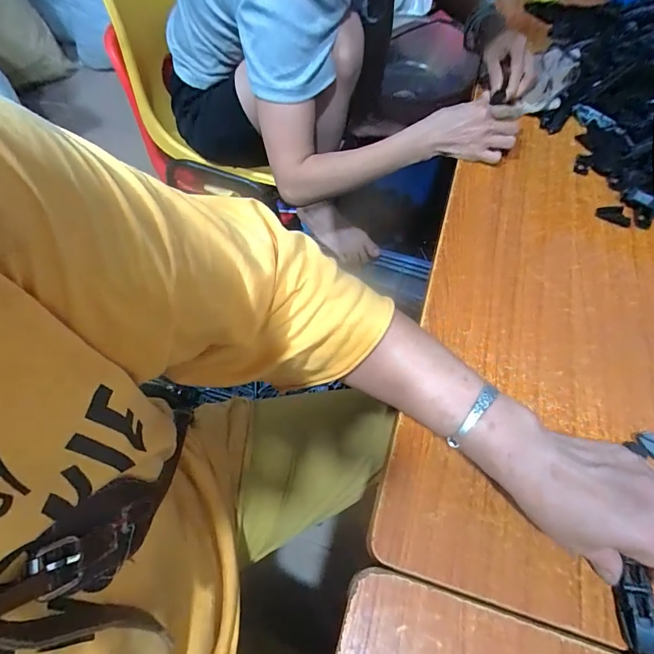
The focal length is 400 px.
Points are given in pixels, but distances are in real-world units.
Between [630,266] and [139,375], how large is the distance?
21.21 inches

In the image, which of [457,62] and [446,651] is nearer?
[446,651]

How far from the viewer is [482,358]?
1.320ft

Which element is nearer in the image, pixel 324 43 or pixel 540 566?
pixel 540 566

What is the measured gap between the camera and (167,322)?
0.715 feet

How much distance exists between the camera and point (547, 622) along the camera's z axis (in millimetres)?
289

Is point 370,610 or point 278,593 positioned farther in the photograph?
point 278,593

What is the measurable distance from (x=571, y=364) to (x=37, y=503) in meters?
0.437

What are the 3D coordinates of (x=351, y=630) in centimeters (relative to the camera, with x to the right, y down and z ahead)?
(1.7, 21.4, 28.4)

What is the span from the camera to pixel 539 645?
0.927ft

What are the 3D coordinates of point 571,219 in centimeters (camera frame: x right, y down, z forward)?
(30.9, -13.7, 50.9)

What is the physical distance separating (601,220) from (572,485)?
1.277 ft

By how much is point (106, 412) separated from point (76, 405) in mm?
18

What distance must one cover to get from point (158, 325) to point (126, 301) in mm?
23

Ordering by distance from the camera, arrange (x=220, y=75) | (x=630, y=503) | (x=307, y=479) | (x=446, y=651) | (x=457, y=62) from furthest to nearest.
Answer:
(x=457, y=62), (x=220, y=75), (x=307, y=479), (x=446, y=651), (x=630, y=503)

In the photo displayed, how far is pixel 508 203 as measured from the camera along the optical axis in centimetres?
52.5

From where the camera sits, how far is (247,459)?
422mm

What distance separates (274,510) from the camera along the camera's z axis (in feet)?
1.399

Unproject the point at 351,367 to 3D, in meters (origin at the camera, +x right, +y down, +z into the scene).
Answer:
(0.018, 0.030, 0.299)

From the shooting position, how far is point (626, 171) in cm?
54.3

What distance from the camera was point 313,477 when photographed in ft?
1.447

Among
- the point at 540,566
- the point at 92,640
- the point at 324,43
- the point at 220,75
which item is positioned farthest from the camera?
the point at 220,75

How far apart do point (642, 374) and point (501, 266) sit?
0.175 m
